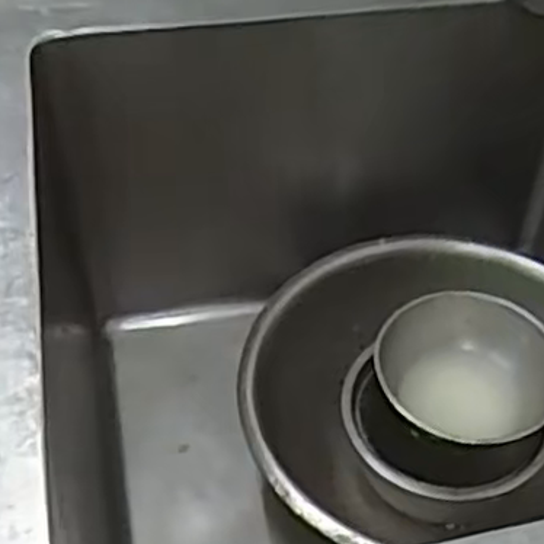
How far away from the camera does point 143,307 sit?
106.7cm

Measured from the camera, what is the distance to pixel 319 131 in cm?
93.5

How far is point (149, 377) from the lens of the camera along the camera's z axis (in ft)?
3.417

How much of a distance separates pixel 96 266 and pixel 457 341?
372 mm

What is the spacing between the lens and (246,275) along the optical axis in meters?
1.056

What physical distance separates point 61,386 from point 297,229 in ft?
0.985

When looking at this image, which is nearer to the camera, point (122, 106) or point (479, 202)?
point (122, 106)

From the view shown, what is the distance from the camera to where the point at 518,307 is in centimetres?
91.3

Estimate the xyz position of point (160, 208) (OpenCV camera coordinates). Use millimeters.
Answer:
(-107, -61, 958)

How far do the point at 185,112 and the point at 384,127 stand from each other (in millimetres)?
197

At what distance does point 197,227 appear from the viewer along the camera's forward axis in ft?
3.256

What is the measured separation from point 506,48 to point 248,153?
266mm

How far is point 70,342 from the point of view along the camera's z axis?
1047 mm

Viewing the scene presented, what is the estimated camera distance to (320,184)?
3.227ft

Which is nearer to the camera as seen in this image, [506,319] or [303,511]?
[303,511]

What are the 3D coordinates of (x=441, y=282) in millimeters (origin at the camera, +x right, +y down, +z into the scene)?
(170, 11, 954)

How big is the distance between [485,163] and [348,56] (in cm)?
19.2

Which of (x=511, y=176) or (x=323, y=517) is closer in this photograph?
(x=323, y=517)

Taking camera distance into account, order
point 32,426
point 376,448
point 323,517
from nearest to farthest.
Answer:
point 32,426 < point 323,517 < point 376,448

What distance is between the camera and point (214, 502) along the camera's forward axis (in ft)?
3.156

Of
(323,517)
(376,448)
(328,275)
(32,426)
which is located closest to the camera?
(32,426)

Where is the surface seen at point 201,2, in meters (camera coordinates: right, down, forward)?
(-0.061, -0.237, 0.875)

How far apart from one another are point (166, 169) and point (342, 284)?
0.673 ft
